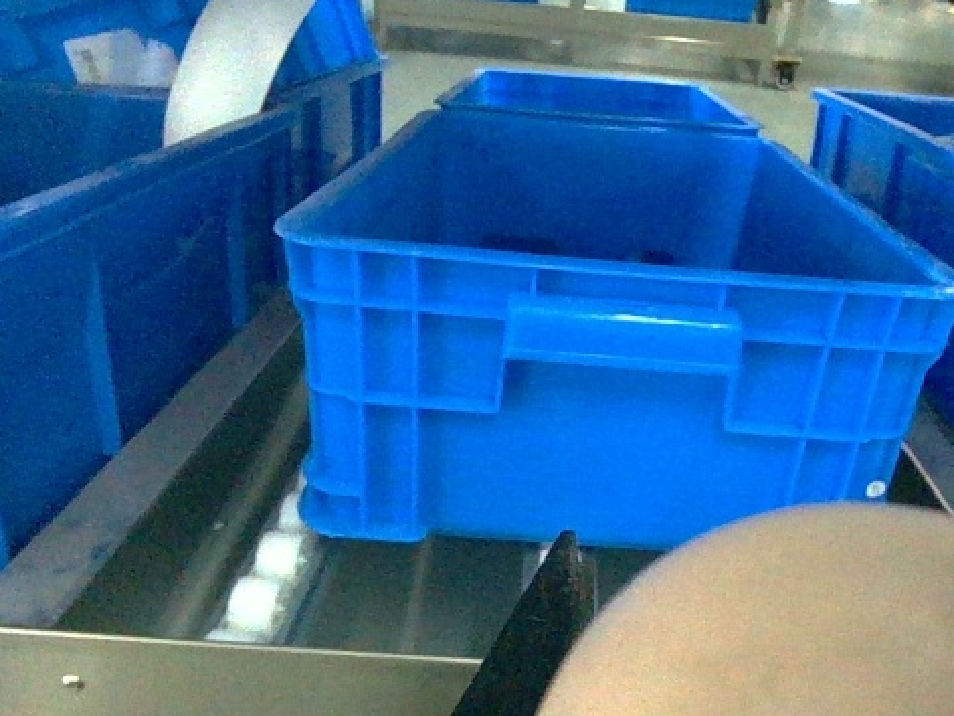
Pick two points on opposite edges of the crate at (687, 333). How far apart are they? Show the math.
Actual size ~ 29.0 cm
Edge pixels: (304, 320), (943, 343)
Size in pixels = sqrt((943 - 304)**2 + (343 - 320)**2) = 639 px
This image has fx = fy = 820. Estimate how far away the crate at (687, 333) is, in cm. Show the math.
Depth = focal length * actual size / size in pixels = 820 * 29.0 / 639 = 37.2 cm
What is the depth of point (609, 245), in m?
0.790
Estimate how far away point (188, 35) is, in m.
0.713
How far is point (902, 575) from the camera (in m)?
0.080
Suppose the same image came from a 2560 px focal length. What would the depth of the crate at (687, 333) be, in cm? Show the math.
Depth = focal length * actual size / size in pixels = 2560 * 29.0 / 639 = 116.2 cm
